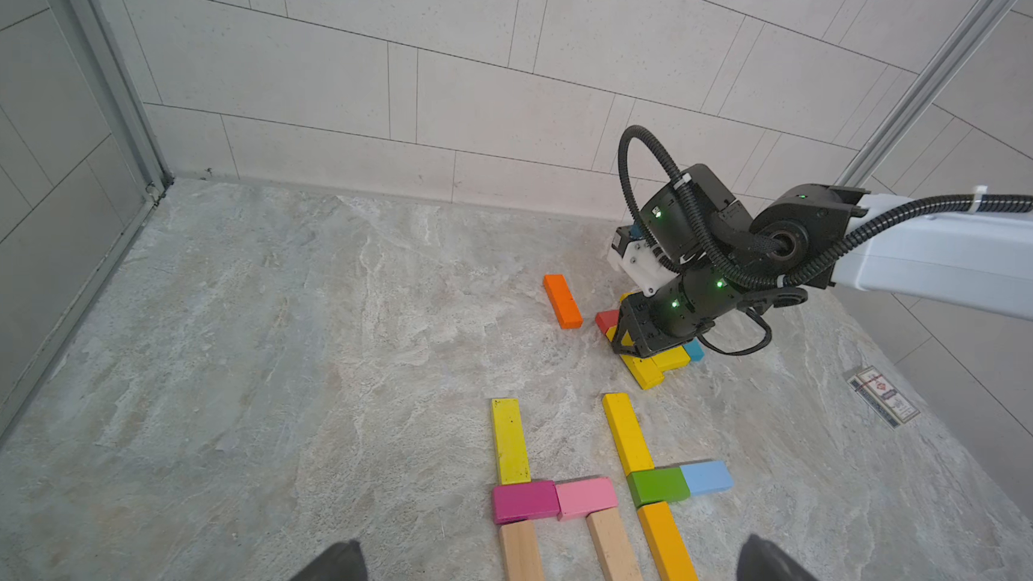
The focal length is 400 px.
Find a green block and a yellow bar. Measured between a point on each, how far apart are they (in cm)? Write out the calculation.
Green block: at (656, 485), depth ≈ 41.4 cm
Yellow bar: at (508, 420), depth ≈ 41.6 cm
Gap across the image ≈ 16.5 cm
Depth gap = 41.6 - 41.4 = 0.2 cm
Total distance = √(gap across the image² + depth gap²) = √(16.5² + 0.2²) = 16.5 cm
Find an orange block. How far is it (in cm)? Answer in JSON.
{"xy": [556, 287], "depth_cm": 56.4}
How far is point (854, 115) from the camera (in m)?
0.717
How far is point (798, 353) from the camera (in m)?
0.629
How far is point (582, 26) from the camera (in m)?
0.531
